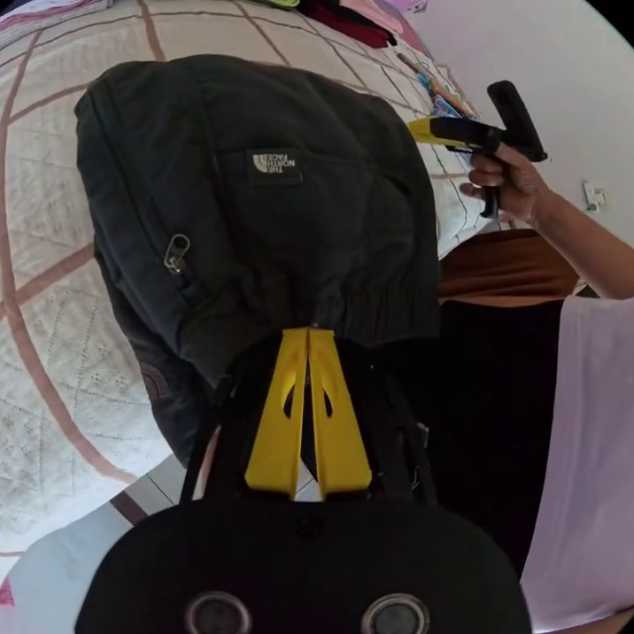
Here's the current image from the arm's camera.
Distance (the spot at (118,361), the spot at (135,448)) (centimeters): 7.7
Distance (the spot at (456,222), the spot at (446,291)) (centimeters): 76.3
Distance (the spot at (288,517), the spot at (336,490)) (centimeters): 1.8
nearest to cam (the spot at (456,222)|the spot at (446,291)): spot at (456,222)
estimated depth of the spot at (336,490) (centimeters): 5.8
